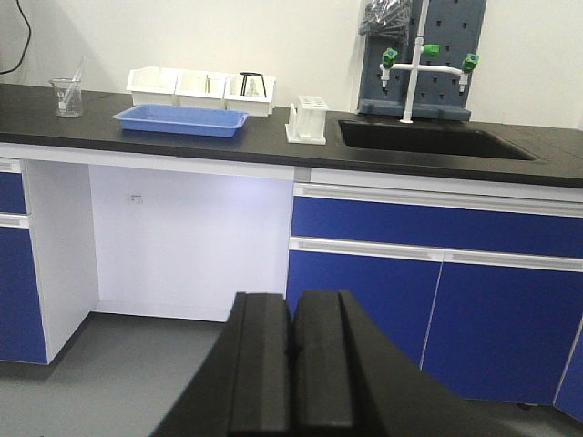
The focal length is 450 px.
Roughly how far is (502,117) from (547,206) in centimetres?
75.0

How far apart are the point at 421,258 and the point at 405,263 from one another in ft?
0.134

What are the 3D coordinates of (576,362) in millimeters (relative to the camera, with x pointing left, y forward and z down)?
(-763, 1213, 420)

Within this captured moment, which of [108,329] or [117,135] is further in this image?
[108,329]

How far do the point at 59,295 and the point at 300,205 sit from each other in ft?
2.626

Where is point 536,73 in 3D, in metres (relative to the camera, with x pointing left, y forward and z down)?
(-0.904, 1.672, -0.490)

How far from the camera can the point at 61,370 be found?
141.1 cm

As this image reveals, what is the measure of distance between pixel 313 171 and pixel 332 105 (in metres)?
0.737

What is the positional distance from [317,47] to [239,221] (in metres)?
0.708

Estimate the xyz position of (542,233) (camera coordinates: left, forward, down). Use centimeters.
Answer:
(-61.7, 111.2, 6.8)

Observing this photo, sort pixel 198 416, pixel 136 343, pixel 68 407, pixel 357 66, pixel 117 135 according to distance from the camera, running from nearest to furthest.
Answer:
1. pixel 198 416
2. pixel 117 135
3. pixel 68 407
4. pixel 136 343
5. pixel 357 66

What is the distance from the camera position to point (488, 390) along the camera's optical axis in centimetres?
127.3

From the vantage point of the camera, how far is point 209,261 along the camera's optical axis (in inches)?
62.13

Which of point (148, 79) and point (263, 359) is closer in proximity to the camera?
point (263, 359)

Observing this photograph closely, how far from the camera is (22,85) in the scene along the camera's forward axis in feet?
5.741

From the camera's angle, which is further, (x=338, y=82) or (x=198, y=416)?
(x=338, y=82)

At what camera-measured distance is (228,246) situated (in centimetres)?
155.5

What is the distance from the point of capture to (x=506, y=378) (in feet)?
4.123

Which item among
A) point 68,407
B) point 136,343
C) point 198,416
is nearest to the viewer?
point 198,416

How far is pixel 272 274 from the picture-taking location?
5.203 ft

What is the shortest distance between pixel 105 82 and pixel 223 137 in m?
0.848

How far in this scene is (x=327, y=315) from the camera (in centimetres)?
10.1

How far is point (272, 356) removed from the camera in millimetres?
86
